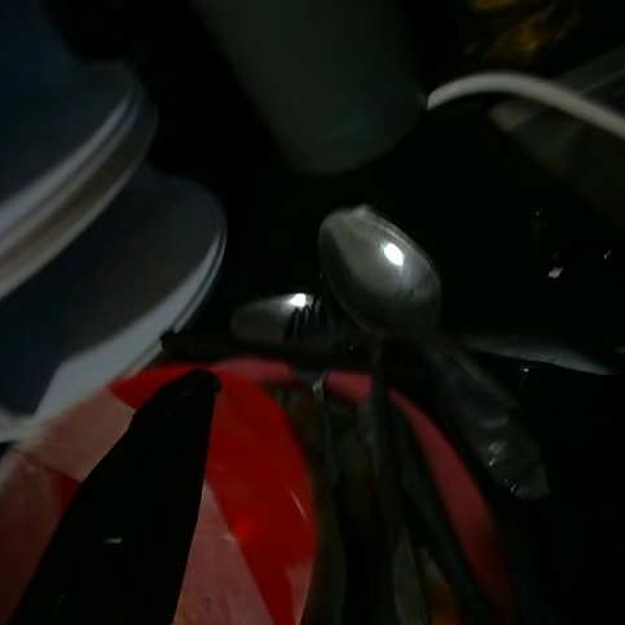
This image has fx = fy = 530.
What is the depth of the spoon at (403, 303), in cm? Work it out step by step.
Real size ≈ 13.6 cm
Endpoints: (326, 217), (539, 455)
Size in pixels = √((539 − 326)² + (455 − 217)²) = 319 px
Distance = focal length × real size / size in pixels = 530 × 13.6 / 319 = 22.6 cm
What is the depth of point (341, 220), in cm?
24.4
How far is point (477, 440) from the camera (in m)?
0.193
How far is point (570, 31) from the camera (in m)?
0.359
